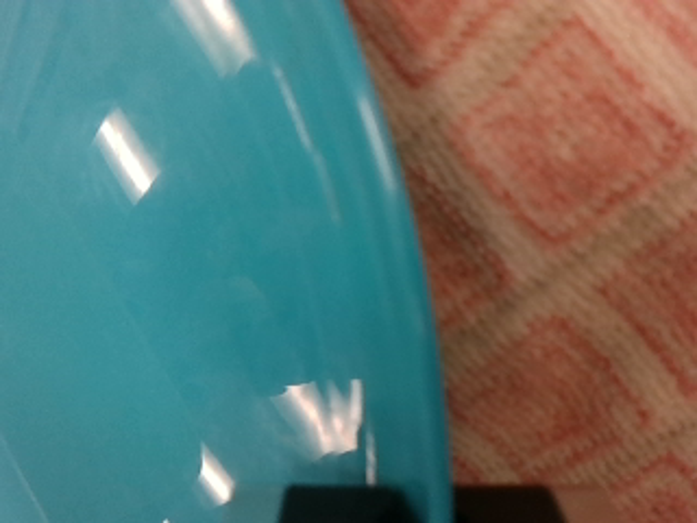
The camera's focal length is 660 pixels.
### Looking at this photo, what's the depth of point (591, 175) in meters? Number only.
0.067

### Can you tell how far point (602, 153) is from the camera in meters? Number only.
0.066

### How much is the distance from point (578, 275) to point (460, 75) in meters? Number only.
0.024

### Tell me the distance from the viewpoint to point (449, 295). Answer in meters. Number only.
0.076

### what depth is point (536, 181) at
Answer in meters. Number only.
0.070

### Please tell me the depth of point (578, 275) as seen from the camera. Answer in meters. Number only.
0.069

